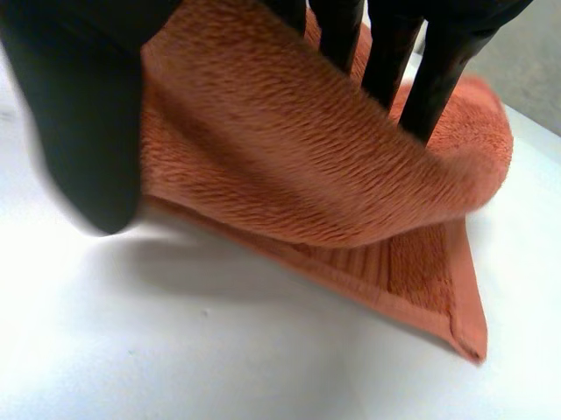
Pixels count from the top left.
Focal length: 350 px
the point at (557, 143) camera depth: 19.2 in.
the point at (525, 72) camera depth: 23.1 in.
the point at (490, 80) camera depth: 25.3 in.
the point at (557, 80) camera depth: 21.3 in.
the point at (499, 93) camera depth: 24.7 in.
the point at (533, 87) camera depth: 22.6 in.
